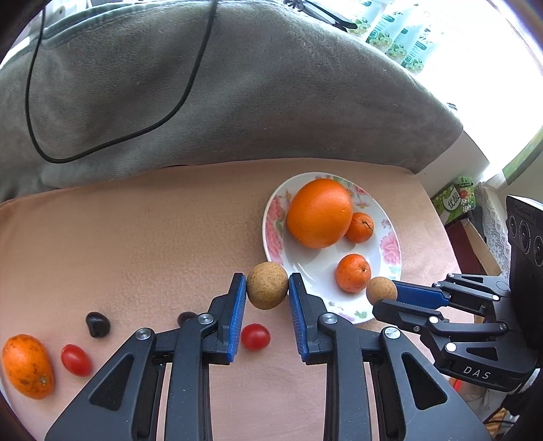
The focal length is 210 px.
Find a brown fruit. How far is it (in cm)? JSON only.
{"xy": [266, 279], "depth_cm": 11.7}
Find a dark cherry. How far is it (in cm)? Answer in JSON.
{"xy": [100, 326], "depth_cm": 12.2}
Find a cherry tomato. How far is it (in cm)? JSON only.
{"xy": [255, 336], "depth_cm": 15.7}
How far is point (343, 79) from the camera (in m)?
0.159
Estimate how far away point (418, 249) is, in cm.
28.7
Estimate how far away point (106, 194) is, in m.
0.187
